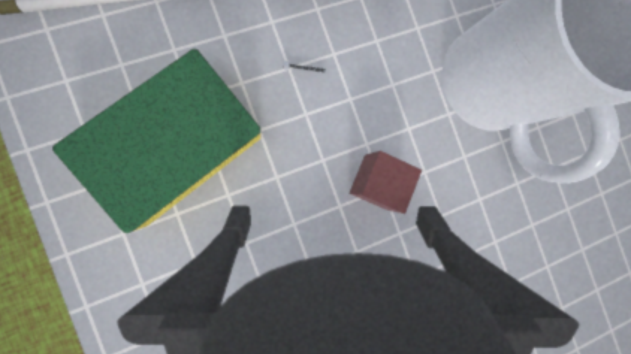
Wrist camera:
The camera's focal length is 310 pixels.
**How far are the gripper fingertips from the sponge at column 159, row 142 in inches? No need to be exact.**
Approx. 4 inches

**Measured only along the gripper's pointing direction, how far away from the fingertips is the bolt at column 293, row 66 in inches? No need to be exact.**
Approx. 3 inches

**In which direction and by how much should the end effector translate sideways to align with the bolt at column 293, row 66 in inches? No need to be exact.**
1 inch to the left

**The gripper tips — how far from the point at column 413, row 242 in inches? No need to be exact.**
Approx. 3 inches

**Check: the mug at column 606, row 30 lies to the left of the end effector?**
No

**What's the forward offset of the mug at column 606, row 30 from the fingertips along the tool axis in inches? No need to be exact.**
Approx. 3 inches

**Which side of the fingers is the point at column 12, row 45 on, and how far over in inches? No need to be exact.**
7 inches to the left

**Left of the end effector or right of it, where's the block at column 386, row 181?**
Right

